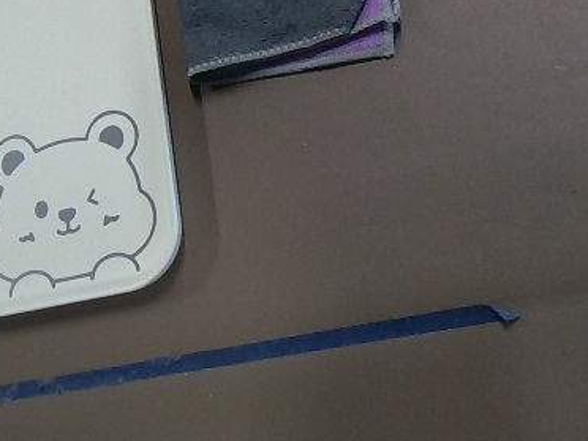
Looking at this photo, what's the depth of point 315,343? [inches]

15

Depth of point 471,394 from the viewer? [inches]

14

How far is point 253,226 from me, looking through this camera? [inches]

16

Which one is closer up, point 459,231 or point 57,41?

point 459,231

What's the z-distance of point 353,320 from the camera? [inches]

15

